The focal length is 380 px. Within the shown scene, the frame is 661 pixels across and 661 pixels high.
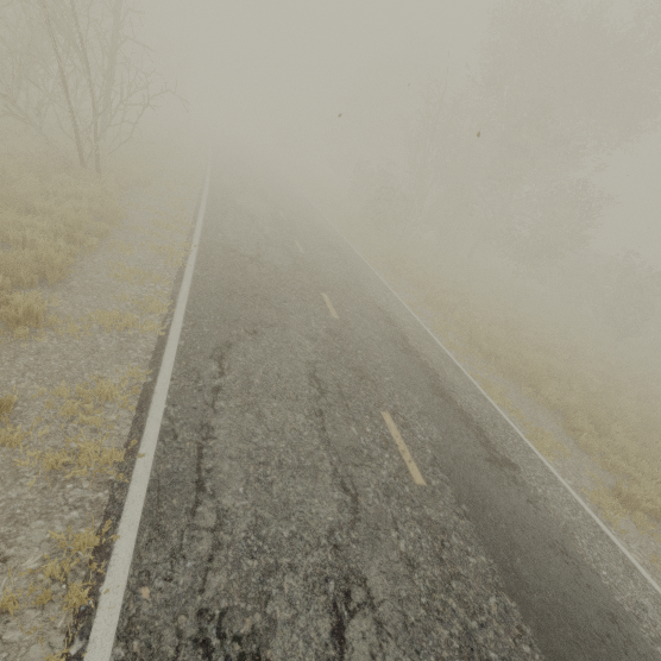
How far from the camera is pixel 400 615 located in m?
3.75

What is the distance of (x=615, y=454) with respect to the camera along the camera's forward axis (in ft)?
31.0

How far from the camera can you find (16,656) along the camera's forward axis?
106 inches

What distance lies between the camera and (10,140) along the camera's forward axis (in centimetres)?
1144

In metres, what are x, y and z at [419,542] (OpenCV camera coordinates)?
(1.04, 2.50, 4.58)

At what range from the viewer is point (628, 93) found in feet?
78.2

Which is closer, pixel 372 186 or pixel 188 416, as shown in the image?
pixel 188 416

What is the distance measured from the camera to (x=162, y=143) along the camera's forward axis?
73.3 feet

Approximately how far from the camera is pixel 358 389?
7050 millimetres

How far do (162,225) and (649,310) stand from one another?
101 ft

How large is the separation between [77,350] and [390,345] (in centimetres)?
653

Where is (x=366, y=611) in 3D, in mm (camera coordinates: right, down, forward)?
(337, 2644, 3662)

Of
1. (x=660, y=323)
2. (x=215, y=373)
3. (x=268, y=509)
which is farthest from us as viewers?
(x=660, y=323)

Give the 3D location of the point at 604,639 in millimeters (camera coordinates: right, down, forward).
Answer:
(3115, 3504, 4469)

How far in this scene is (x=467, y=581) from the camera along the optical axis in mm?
4367

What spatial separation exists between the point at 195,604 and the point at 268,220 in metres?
14.9

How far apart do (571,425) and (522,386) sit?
4.77ft

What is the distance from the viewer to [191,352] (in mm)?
6231

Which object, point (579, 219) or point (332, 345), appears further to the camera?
point (579, 219)

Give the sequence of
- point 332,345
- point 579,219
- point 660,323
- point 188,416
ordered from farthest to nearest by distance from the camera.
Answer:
1. point 660,323
2. point 579,219
3. point 332,345
4. point 188,416

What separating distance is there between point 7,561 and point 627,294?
33.1 metres

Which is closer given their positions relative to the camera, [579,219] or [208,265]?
[208,265]

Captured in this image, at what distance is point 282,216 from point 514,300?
14.6 m
